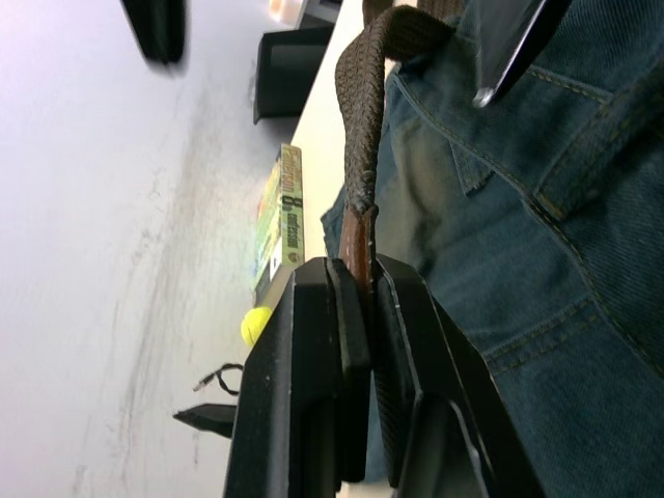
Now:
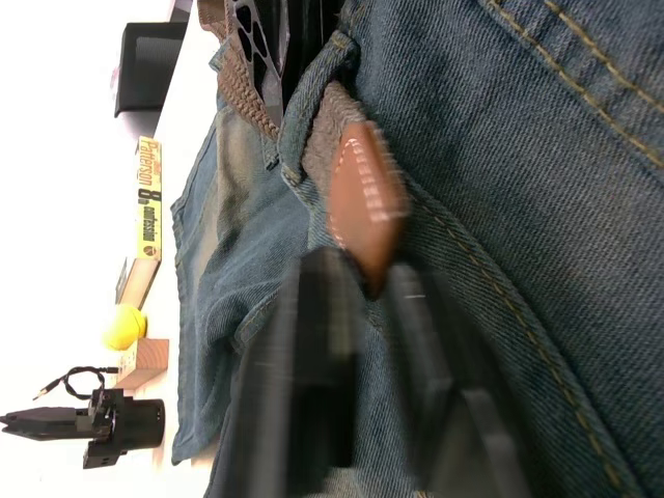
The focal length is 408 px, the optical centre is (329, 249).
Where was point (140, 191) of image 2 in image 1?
[284, 198]
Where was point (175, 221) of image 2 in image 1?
[327, 233]
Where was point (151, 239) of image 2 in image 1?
[295, 245]
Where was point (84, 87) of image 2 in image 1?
[227, 96]
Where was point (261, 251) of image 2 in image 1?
[468, 289]
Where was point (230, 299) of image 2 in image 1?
hidden
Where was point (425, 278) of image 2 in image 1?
on the gripper
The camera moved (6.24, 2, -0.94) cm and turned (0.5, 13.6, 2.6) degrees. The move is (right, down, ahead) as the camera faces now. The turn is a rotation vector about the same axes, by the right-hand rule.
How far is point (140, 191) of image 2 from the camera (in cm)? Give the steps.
Match in image 1: (284, 198)
Lens distortion: small
With the camera's turn undone = (284, 198) rotated by (-0.5, -13.6, -2.6) degrees = (179, 203)
Parallax in x = 179 − 140 = 39 px
Pixels from centre = 179 − 329 = -150 px
Depth = (focal length × move right − pixels from centre × move ahead) / parallax = (408 × 6.24 − (-150) × (-0.94)) / 39 = (2545.92 − 141) / 39 = 2404.92 / 39 = 61.7 cm
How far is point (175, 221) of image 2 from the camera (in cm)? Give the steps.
Match in image 1: (327, 233)
Lens distortion: small
With the camera's turn undone = (327, 233) rotated by (-0.5, -13.6, -2.6) degrees = (228, 239)
Parallax in x = 228 − 175 = 53 px
Pixels from centre = 228 − 329 = -101 px
Depth = (focal length × move right − pixels from centre × move ahead) / parallax = (408 × 6.24 − (-101) × (-0.94)) / 53 = (2545.92 − 94.94) / 53 = 2450.98 / 53 = 46.2 cm
